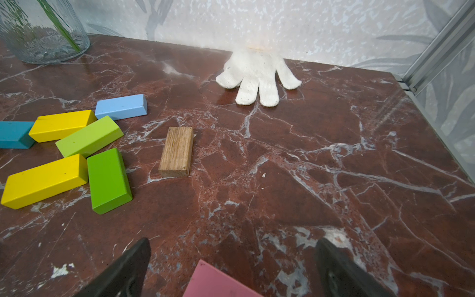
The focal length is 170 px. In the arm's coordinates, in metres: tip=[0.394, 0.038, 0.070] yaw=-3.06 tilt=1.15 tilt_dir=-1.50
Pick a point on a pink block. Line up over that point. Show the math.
Pink block: at (218, 283)
Going straight down, the gripper lands at: (230, 262)
Offset right in the picture ≈ -0.009 m
Offset up in the picture ≈ -0.014 m
Picture right, in the arm's axes = (cos(yaw), sin(yaw)) = (cos(-3.06), sin(-3.06)) = (-0.997, -0.082)
Picture up, in the arm's axes = (-sin(yaw), cos(yaw)) = (0.082, -0.997)
Move = offset right * picture right + offset up * picture up = -0.009 * (-0.997, -0.082) + (-0.014) * (0.082, -0.997) = (0.008, 0.015) m
Goal = tip + move = (0.394, 0.038) + (0.008, 0.015) = (0.402, 0.053) m
Length of the move = sqrt(0.008^2 + 0.015^2) = 0.017 m
Lined up to begin with (within 0.02 m)? 0.017 < 0.02, so yes
